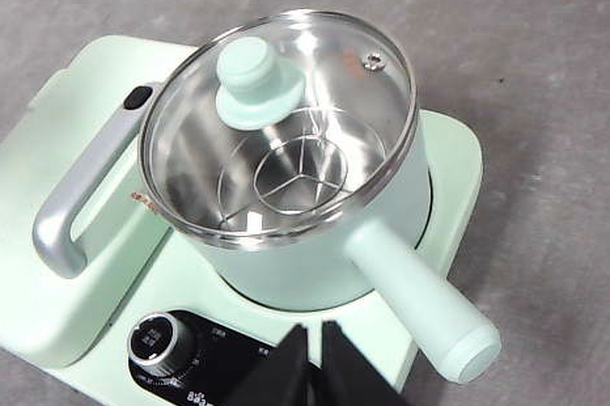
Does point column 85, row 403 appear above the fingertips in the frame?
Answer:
Nope.
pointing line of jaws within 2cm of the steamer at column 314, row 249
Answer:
Nope
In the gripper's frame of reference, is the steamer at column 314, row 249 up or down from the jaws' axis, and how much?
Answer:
Go 5.3cm down.
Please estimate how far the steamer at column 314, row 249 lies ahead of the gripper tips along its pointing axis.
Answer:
15.4cm from the fingertips.
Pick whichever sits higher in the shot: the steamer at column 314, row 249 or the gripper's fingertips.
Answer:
In the shot, the steamer at column 314, row 249 appears higher than the gripper's fingertips.
